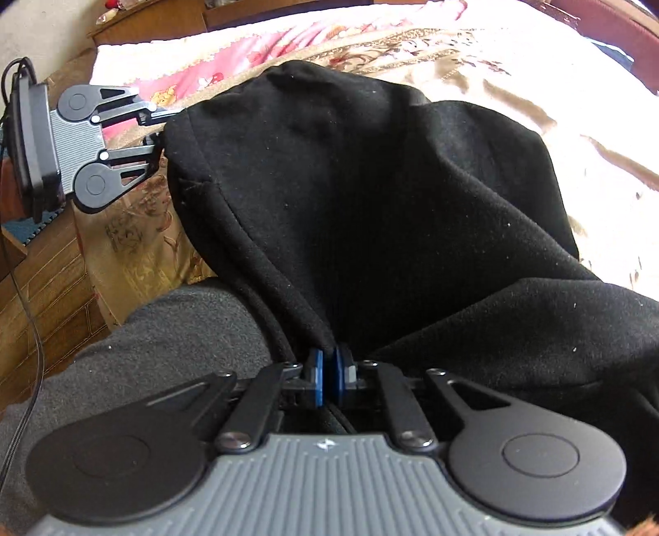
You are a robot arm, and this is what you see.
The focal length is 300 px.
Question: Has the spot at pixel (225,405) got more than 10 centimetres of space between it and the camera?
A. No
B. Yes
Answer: A

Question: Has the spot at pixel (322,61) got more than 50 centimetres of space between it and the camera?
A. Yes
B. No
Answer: B

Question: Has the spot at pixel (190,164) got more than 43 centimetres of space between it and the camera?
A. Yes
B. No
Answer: B

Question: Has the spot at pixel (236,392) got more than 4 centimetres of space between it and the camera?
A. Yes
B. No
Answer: A

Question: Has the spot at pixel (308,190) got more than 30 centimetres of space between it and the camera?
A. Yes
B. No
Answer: B

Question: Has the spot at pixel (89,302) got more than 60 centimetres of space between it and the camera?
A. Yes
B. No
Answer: A

